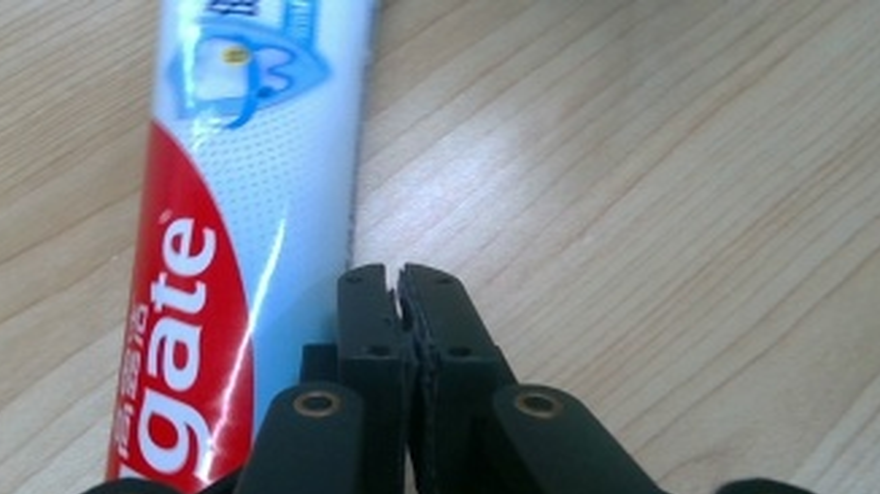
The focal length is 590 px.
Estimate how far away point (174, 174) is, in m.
0.107
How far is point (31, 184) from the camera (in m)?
0.135
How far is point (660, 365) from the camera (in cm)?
12.9
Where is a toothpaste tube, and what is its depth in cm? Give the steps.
Location: (257, 82)
Endpoints: (141, 230), (348, 255)
Size in pixels = √((348 - 141)² + (255 - 230)²) = 209 px
Actual size ≈ 3.8 cm
Depth = focal length × actual size / size in pixels = 590 × 3.8 / 209 = 10.7 cm
